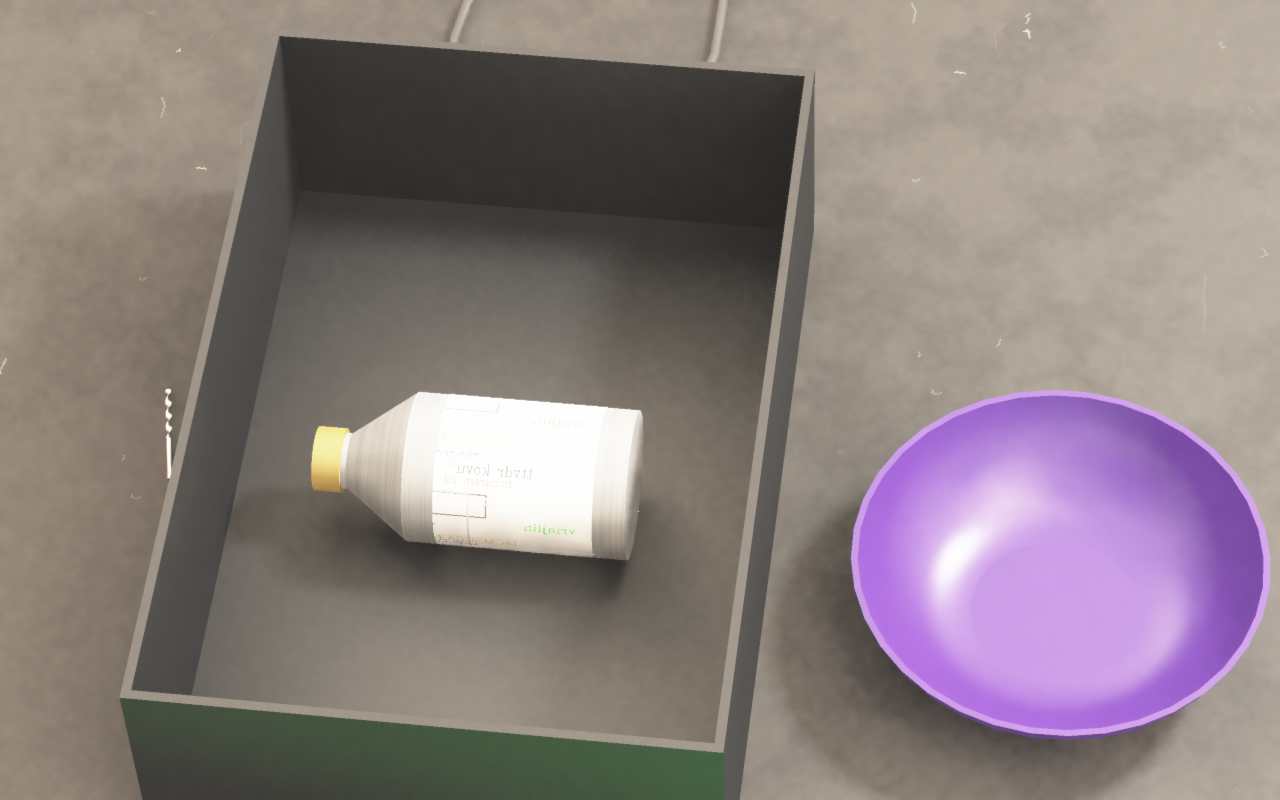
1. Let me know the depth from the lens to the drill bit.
Roughly 2.16m.
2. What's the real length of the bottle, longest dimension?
It measures roughly 0.15m.
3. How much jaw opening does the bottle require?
That'd be about 0.07m.
